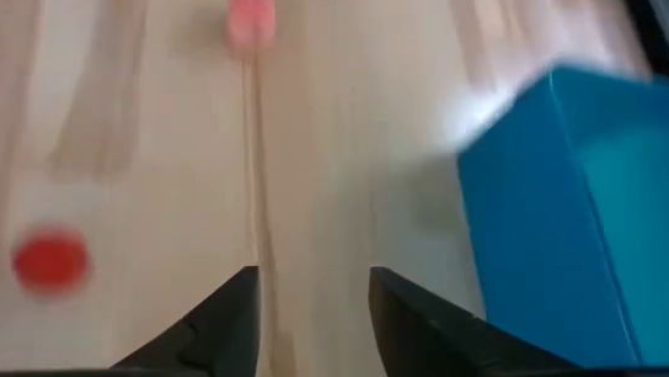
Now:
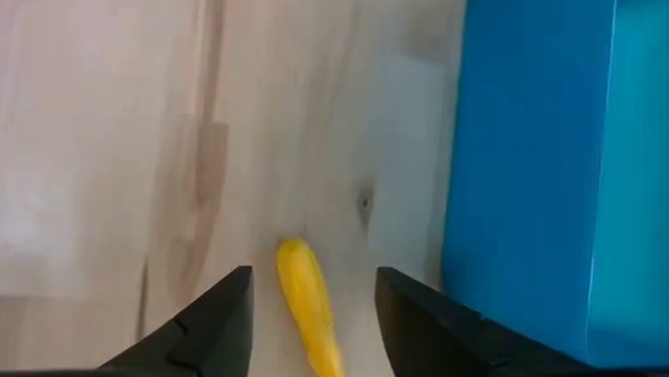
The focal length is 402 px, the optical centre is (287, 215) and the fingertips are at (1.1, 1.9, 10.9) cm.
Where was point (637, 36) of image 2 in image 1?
[605, 162]
